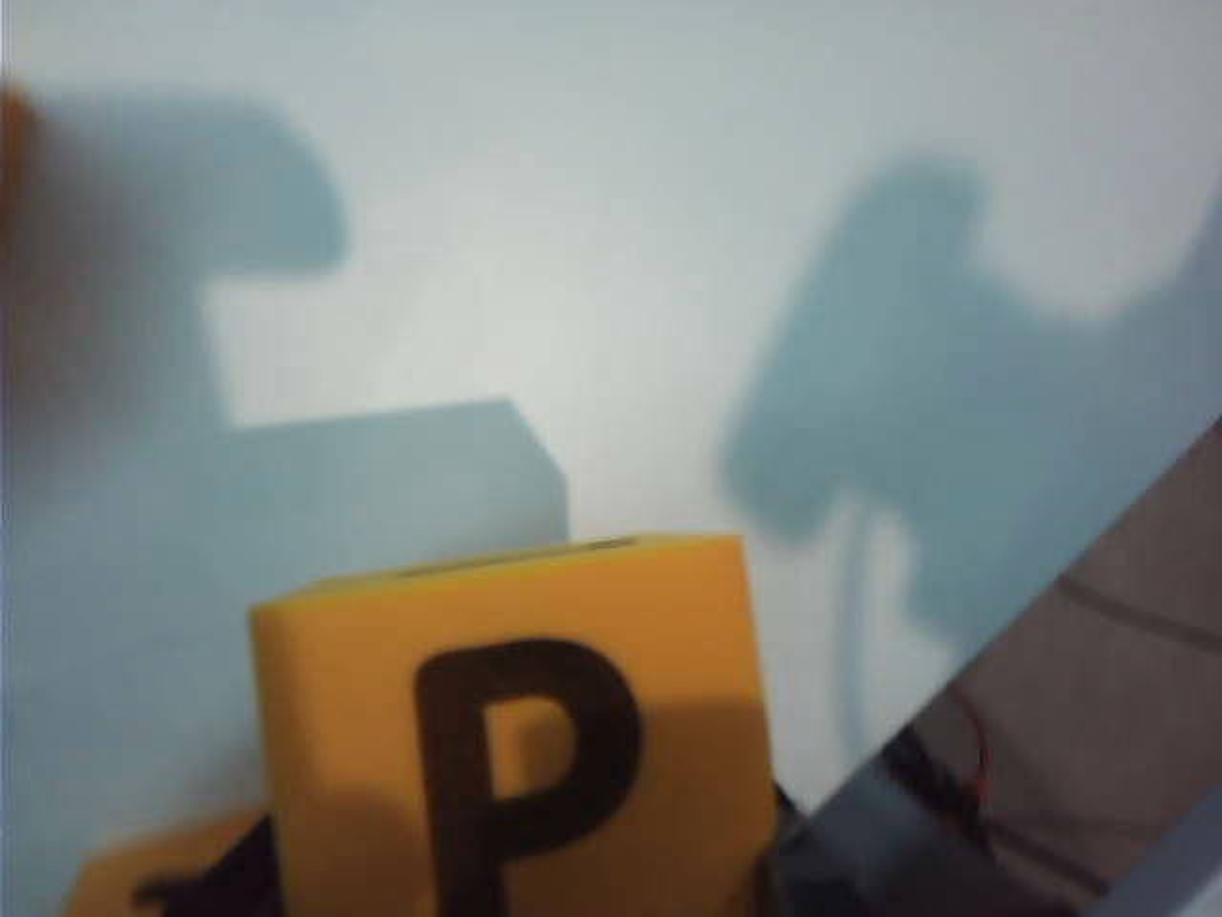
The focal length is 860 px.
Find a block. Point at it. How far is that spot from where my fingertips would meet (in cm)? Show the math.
Where the fingertips would meet: pixel (542, 808), depth ≈ 9.5 cm
Block: pixel (520, 734), depth ≈ 8.8 cm
Ahead = object depth − fingertip depth = 8.8 − 9.5 = -0.7 cm
Right of the fingertips ≈ -0.2 cm
Down from the fingertips ≈ -1.0 cm
Distance = √(ahead² + right² + down²) = √((-0.7)² + (-0.2)² + (-1.0)²) = 1.2 cm
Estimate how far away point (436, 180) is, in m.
0.156
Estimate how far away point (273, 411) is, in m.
0.154
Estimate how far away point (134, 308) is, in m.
0.145
